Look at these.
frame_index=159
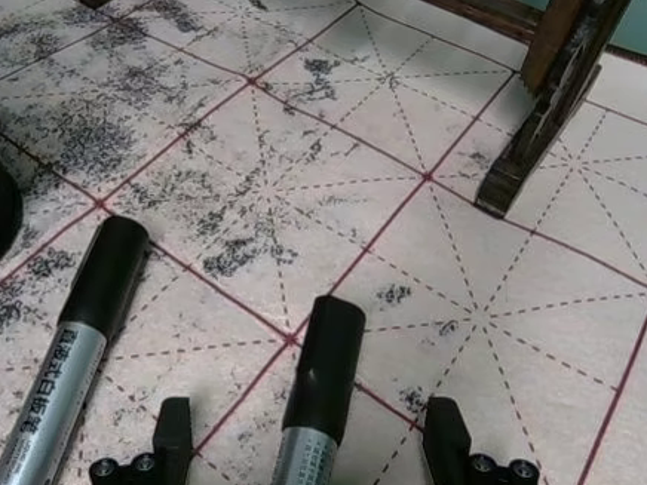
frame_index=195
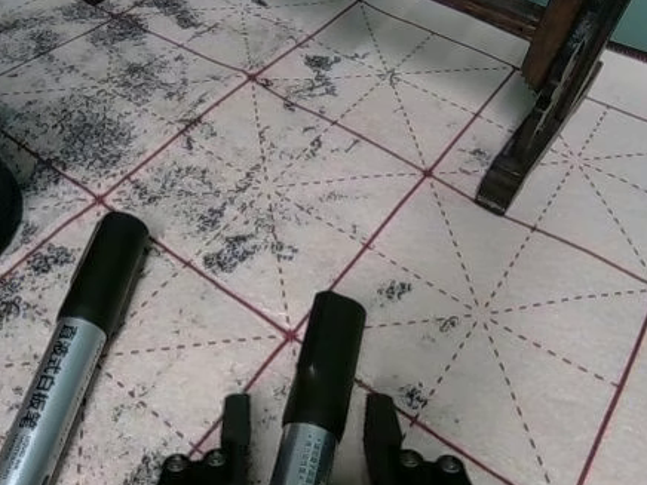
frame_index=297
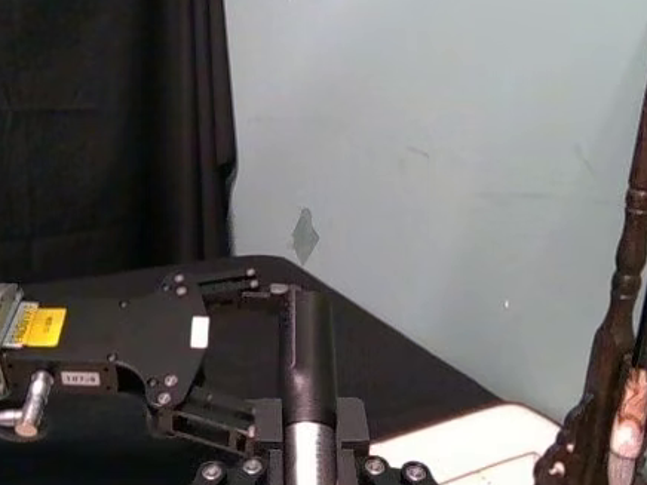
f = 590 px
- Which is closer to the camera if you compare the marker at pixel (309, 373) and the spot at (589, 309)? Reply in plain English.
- The marker at pixel (309, 373), I think.
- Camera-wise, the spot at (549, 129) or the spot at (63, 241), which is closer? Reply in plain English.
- The spot at (549, 129) is nearer the lens.
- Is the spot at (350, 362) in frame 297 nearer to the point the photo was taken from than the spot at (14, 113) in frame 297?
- Yes.
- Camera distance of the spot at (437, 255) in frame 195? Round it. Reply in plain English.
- The camera is 24 cm from the spot at (437, 255) in frame 195.
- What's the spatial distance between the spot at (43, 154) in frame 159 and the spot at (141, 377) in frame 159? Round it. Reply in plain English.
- My estimate is 12 cm.
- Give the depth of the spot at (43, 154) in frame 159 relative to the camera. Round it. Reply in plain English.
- I'd estimate 26 cm.
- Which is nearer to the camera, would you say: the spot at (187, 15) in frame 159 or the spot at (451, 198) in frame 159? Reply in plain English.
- The spot at (451, 198) in frame 159, by the look of it.
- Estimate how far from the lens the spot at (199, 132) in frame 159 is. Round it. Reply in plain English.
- About 27 cm from the camera.
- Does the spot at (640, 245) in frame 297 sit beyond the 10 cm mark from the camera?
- Yes.
